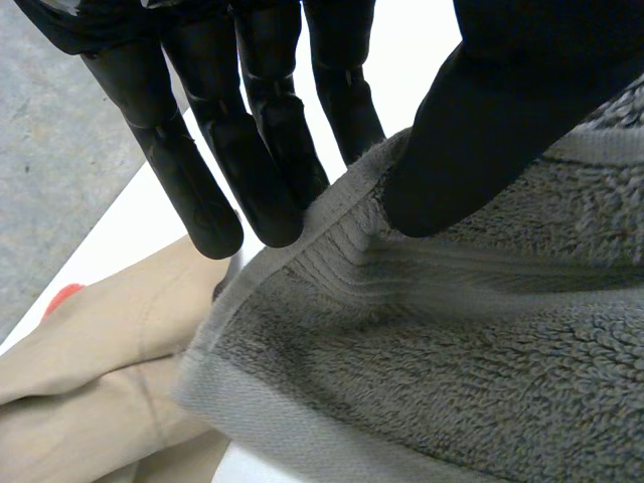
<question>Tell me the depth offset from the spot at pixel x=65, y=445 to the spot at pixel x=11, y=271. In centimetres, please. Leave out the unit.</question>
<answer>32.8</answer>
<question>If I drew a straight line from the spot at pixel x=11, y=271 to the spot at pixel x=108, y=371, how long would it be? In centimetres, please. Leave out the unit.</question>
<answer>42.6</answer>
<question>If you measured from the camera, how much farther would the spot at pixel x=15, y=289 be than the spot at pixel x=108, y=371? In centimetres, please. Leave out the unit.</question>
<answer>31.6</answer>
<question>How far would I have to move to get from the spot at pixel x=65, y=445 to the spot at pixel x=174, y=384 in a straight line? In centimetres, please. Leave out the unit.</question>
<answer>4.8</answer>
